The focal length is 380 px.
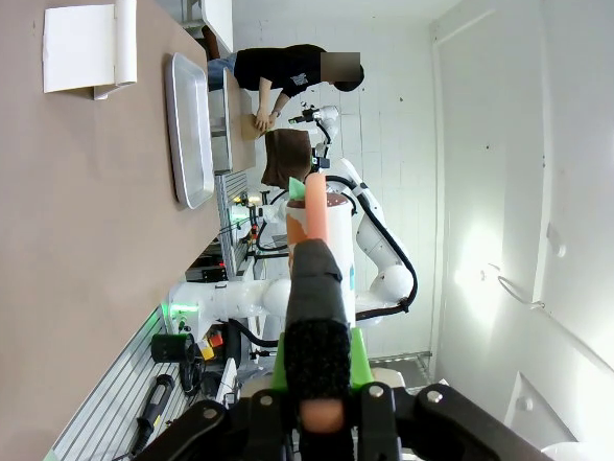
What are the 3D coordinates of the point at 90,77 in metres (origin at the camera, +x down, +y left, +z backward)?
(-0.175, 0.242, -0.352)

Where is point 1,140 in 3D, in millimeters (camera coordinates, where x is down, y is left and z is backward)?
(-89, 282, -261)

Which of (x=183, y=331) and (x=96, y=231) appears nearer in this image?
(x=96, y=231)

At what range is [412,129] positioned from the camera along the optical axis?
4.011 m

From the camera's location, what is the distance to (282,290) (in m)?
1.067

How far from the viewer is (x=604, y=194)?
1.563 meters

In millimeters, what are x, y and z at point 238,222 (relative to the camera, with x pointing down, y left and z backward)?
(-52, 402, -2190)

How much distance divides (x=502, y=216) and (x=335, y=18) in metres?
2.793

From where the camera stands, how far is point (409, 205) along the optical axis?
13.672 feet

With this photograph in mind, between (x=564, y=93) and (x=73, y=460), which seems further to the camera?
(x=564, y=93)

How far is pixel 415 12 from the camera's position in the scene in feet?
11.161

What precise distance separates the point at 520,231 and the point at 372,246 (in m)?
1.893

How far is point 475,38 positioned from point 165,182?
3.171 meters

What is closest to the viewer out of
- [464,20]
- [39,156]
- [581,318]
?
[39,156]

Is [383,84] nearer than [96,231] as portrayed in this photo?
No

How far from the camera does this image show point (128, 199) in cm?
55.5

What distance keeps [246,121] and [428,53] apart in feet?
7.963

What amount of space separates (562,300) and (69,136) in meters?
2.530

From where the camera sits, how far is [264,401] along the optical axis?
10.4 cm

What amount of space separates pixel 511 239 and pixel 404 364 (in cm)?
251.1

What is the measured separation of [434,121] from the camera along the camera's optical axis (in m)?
3.975

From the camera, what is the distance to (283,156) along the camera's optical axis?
92.6cm

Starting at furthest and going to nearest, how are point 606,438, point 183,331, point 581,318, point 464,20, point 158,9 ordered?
point 464,20 > point 581,318 > point 606,438 > point 183,331 > point 158,9
